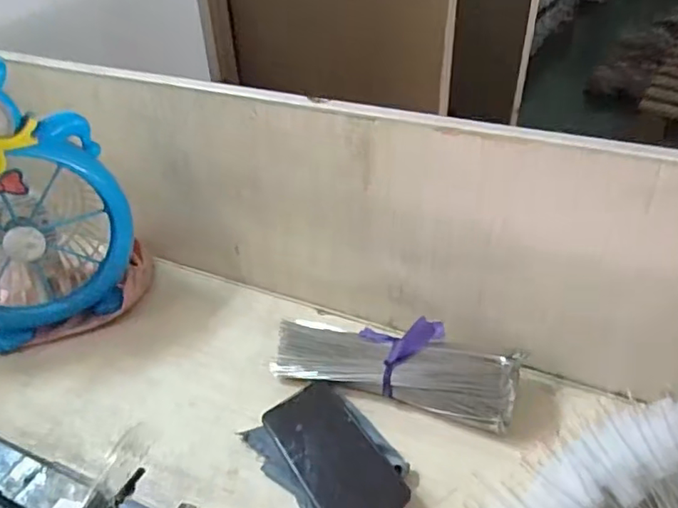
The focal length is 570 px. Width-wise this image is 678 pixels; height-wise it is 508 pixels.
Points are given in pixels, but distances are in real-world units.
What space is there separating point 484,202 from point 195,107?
0.324m

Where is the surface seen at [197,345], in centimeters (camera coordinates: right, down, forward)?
(-17.0, 11.1, 68.1)

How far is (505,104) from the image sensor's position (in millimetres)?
2394

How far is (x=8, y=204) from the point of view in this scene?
63.3 centimetres

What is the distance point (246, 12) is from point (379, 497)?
150.1 cm

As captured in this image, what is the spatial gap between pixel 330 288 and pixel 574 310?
0.939 ft

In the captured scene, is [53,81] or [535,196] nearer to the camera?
[535,196]

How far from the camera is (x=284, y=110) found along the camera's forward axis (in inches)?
22.93

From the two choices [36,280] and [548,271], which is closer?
[548,271]

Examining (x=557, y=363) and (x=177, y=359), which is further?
(x=177, y=359)

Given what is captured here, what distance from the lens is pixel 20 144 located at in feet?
1.955

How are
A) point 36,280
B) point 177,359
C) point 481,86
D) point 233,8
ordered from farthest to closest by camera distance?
point 481,86 > point 233,8 > point 36,280 > point 177,359

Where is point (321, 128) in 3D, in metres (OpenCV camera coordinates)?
(-0.017, -0.124, 0.569)

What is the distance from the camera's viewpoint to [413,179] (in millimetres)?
563

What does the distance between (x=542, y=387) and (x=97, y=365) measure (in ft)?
1.670

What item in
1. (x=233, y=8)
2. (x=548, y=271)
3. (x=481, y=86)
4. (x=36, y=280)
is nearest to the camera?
(x=548, y=271)

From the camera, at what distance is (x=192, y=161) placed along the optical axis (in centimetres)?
70.3

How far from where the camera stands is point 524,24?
7.262 ft

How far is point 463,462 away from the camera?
0.537m

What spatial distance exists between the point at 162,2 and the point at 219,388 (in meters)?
0.754

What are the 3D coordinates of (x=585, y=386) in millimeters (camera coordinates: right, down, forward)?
(261, 140, 587)

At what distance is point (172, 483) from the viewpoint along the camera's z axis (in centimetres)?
54.7

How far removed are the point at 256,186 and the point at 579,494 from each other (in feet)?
1.515
